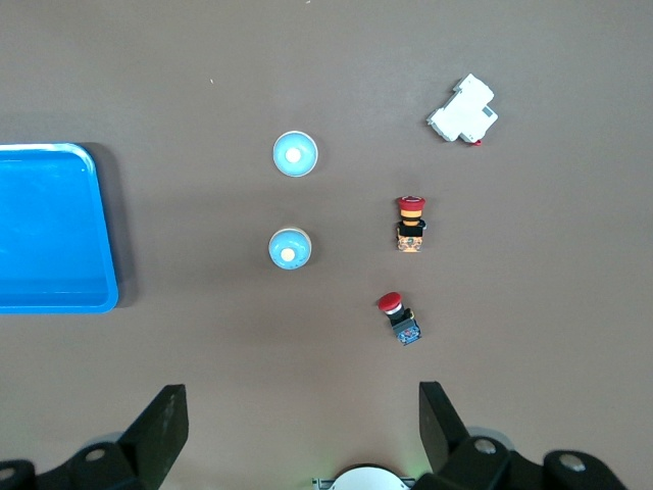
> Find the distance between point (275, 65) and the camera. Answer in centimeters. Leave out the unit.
53.9
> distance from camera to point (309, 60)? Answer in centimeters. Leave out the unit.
53.5
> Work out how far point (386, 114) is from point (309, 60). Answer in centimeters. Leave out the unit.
12.7
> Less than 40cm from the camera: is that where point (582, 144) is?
No.
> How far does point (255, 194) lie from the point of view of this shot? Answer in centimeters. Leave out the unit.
58.9
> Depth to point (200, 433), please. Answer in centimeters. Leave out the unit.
71.3
